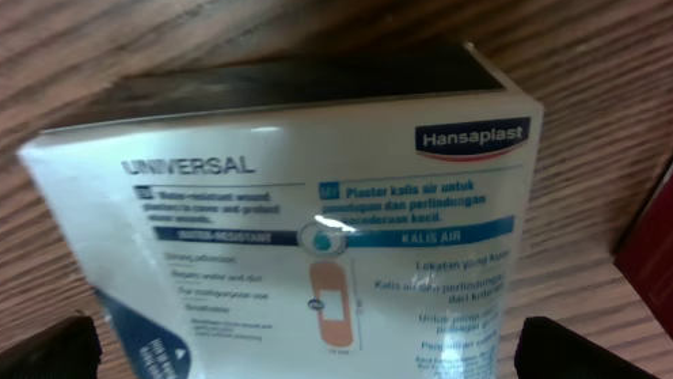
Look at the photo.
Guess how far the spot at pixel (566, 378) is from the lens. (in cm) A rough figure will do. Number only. 8
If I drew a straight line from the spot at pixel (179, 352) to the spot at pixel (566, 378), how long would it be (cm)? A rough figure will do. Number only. 7
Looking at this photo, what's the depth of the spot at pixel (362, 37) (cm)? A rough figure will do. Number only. 10
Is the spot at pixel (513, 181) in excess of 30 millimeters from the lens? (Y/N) Y.
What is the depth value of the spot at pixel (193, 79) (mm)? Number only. 94
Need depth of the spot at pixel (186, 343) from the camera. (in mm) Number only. 91
